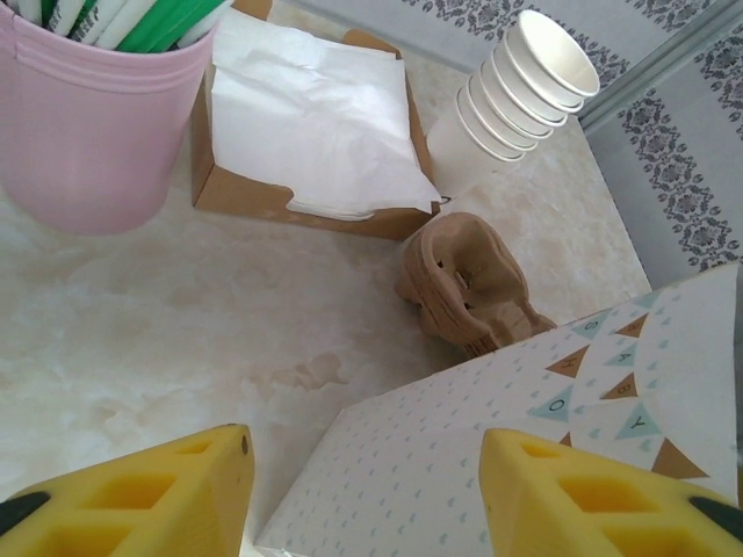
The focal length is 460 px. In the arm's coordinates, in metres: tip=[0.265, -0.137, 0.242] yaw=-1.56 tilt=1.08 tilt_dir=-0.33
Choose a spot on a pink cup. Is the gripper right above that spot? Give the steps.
Pink cup: pixel (81, 129)
Spot straight below the gripper: (156, 507)
Error right in the image: about -0.090 m
Error up in the image: about 0.158 m
Image right, in the arm's axes = (cos(yaw), sin(yaw)) = (cos(-1.56), sin(-1.56)) = (0.011, -1.000)
Image up, in the arm's axes = (-sin(yaw), cos(yaw)) = (1.000, 0.011)
Move = error right * image right + error up * image up = -0.090 * (0.011, -1.000) + 0.158 * (1.000, 0.011) = (0.157, 0.092) m
Target = tip + move = (0.265, -0.137) + (0.157, 0.092) = (0.422, -0.045) m
Length of the move = sqrt(0.157^2 + 0.092^2) = 0.182 m
Lined up (within 0.02 m)? 0.182 >= 0.02, so no
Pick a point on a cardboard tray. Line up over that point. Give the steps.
Cardboard tray: pixel (233, 192)
Spot straight below the gripper: (156, 507)
Error right in the image: about 0.001 m
Error up in the image: about 0.208 m
Image right, in the arm's axes = (cos(yaw), sin(yaw)) = (cos(-1.56), sin(-1.56)) = (0.011, -1.000)
Image up, in the arm's axes = (-sin(yaw), cos(yaw)) = (1.000, 0.011)
Move = error right * image right + error up * image up = 0.001 * (0.011, -1.000) + 0.208 * (1.000, 0.011) = (0.208, 0.001) m
Target = tip + move = (0.265, -0.137) + (0.208, 0.001) = (0.473, -0.136) m
Length of the move = sqrt(0.208^2 + 0.001^2) = 0.208 m
Already lined up (within 0.02 m)? 0.208 >= 0.02, so no
